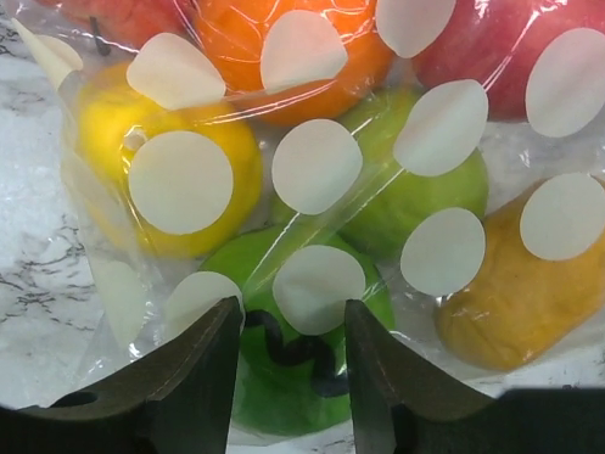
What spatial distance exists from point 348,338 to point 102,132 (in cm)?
8.7

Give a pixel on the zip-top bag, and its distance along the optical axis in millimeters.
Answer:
[443,128], 136 millimeters

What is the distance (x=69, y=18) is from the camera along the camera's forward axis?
5.85 inches

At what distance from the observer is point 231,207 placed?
14.2 centimetres

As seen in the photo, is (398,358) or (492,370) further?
(492,370)

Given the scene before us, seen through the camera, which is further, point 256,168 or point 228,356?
point 256,168

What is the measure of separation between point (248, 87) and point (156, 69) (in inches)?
1.06

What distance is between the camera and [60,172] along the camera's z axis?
21.2cm

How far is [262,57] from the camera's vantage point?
0.143 m

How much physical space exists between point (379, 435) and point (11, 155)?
8.05 inches

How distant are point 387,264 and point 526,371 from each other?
152 millimetres

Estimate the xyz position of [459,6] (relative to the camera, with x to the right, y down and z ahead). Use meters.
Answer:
(0.043, -0.060, 0.130)

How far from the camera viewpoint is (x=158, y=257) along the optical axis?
14.6 cm

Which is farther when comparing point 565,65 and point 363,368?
point 565,65

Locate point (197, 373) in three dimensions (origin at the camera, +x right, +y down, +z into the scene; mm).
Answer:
(-20, 28, 91)

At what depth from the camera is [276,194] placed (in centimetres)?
14.7

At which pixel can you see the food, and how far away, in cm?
[298,13], 14.1 cm

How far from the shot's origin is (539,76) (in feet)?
0.435

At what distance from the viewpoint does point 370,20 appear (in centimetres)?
14.2
